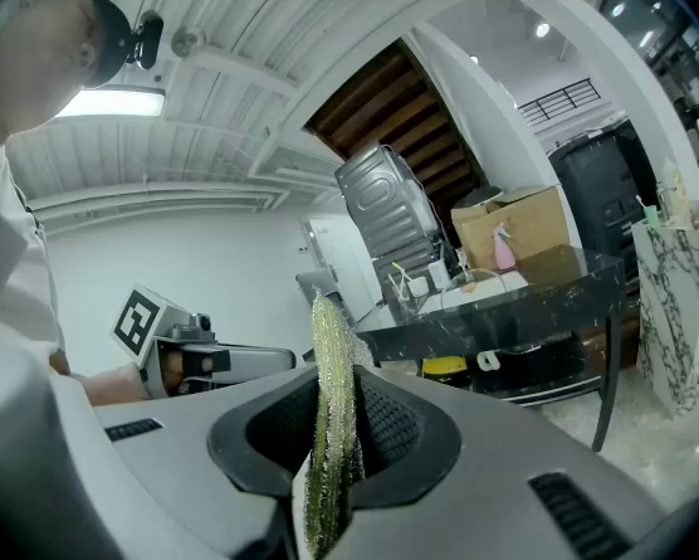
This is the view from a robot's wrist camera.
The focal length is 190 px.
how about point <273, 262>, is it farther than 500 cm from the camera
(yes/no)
No.
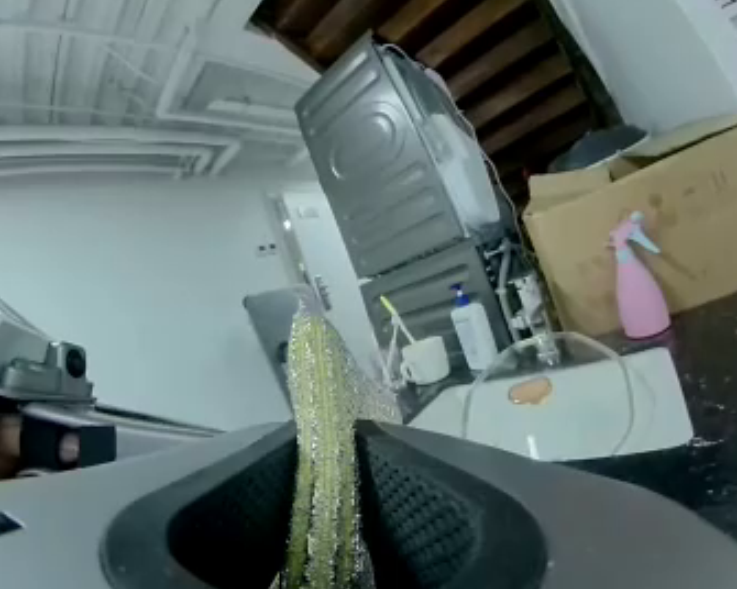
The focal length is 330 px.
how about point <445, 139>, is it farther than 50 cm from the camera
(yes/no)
Yes.
